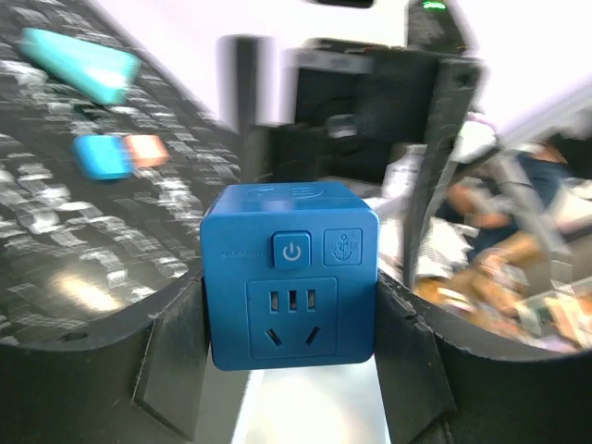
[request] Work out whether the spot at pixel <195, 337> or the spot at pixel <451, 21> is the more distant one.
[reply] Of the two, the spot at pixel <195, 337> and the spot at pixel <451, 21>, the farther is the spot at pixel <451, 21>.
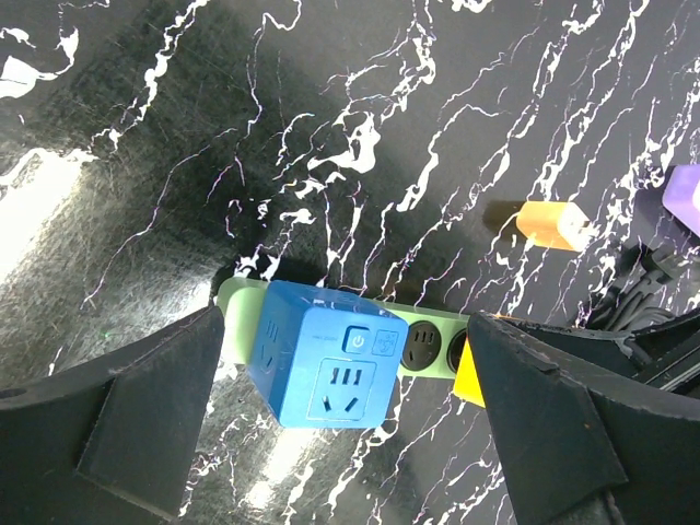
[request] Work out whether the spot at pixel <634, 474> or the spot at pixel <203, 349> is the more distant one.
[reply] Of the two, the spot at pixel <634, 474> and the spot at pixel <203, 349>, the farther is the spot at pixel <203, 349>.
